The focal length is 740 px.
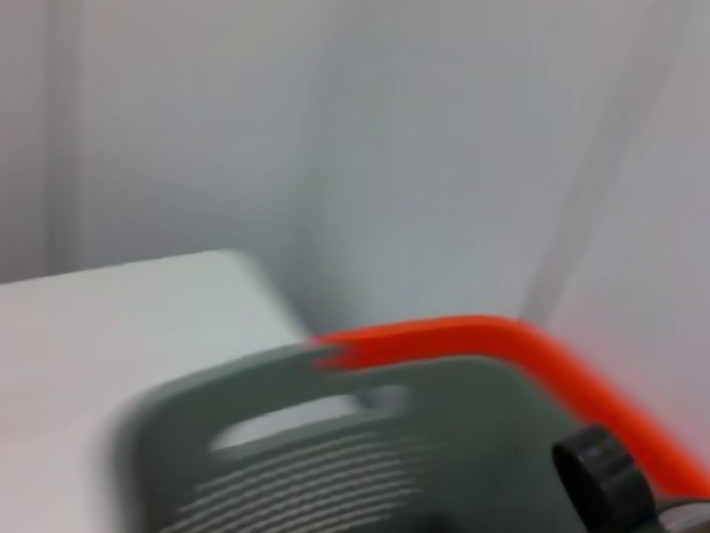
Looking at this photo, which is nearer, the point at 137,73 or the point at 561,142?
the point at 561,142

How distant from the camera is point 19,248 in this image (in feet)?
2.578

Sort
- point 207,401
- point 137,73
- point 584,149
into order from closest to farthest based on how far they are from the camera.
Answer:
point 207,401
point 584,149
point 137,73

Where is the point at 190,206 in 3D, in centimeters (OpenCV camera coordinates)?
(-18.1, -6.6, 82.9)

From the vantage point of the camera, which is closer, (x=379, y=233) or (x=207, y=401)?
(x=207, y=401)

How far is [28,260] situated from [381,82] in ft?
1.351

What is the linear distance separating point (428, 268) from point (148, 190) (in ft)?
1.045

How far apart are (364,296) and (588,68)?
381mm

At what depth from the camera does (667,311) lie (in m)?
0.433

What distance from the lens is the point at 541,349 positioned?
456 millimetres

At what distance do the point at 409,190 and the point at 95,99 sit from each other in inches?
12.37

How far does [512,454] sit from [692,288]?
0.157m

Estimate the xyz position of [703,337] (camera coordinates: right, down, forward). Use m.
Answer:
(0.193, 0.039, 0.413)

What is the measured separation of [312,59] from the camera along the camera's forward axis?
31.10 inches

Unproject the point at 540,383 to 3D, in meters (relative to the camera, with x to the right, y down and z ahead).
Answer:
(0.114, 0.072, 0.457)

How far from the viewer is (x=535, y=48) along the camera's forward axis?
544mm

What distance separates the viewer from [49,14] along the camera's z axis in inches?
26.60

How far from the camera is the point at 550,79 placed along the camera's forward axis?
53.1 cm

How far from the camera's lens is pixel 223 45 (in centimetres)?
74.8

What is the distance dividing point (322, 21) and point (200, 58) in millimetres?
130

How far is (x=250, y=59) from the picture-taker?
0.765 m

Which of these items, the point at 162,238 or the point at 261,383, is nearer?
the point at 261,383

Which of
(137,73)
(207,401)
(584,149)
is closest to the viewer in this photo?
(207,401)
